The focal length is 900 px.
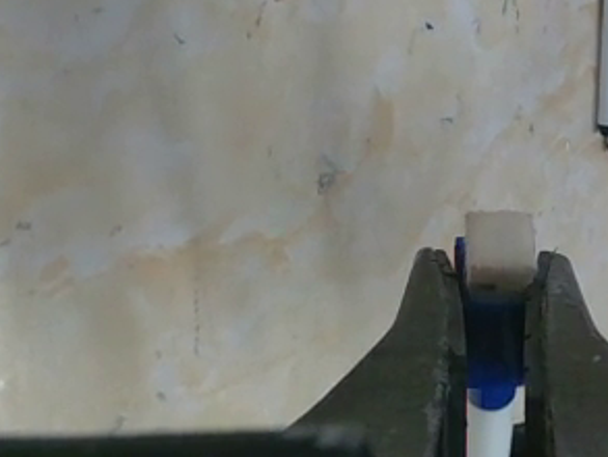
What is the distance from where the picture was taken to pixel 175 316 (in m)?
0.242

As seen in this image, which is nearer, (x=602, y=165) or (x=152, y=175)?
(x=152, y=175)

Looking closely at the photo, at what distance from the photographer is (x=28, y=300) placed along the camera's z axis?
21.4 cm

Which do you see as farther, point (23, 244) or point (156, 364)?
point (156, 364)

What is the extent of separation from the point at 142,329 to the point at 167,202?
3.2 cm

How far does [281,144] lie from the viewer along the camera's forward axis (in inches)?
10.00

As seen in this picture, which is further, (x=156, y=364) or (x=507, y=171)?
(x=507, y=171)

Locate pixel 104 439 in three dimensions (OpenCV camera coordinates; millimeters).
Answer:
(-7, 8, 37)

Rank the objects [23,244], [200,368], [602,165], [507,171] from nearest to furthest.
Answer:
1. [23,244]
2. [200,368]
3. [507,171]
4. [602,165]

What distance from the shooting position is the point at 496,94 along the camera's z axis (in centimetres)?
31.9

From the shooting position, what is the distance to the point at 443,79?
0.296m

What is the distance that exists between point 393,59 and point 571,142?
121mm

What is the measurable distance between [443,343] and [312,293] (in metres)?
0.176

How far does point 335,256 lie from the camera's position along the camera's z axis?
278mm

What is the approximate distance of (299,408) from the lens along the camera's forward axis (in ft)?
0.922

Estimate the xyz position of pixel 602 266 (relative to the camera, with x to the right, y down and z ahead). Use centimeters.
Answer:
(13.9, 1.9, 40.5)

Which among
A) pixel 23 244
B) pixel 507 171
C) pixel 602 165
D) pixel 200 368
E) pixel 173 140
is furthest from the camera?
pixel 602 165

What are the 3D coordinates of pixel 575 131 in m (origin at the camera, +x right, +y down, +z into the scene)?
(0.114, -0.040, 0.363)

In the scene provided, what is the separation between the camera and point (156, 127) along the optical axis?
22.6 centimetres

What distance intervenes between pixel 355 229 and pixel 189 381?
0.067 metres

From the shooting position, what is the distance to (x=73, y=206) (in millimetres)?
216

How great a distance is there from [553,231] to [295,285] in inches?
5.63

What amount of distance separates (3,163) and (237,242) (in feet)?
0.222
